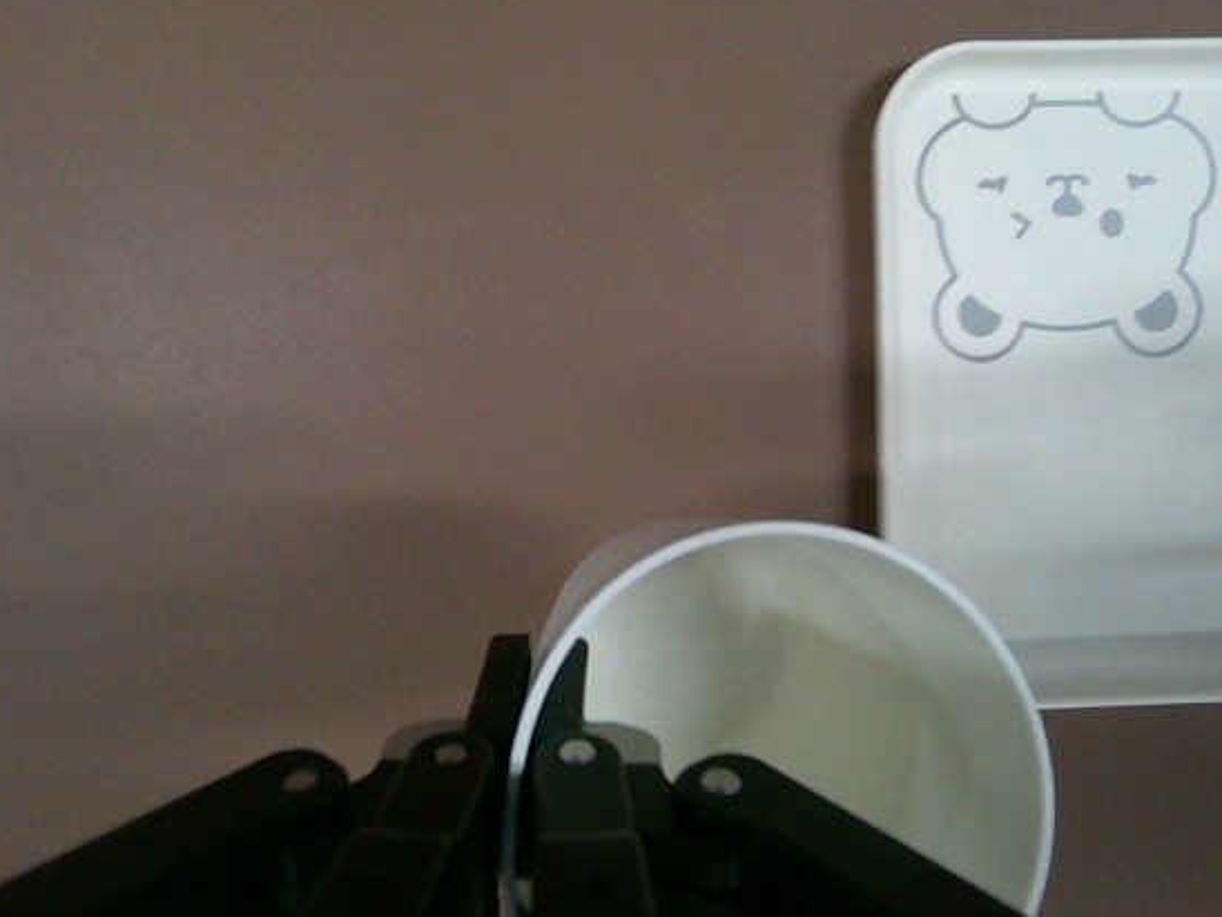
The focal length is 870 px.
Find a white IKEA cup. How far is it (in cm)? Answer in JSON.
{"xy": [797, 648], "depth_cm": 19.4}
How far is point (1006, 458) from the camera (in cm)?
29.3
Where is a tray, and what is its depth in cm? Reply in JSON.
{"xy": [1084, 201], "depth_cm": 29.2}
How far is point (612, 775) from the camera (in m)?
0.114
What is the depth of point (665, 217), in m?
0.291
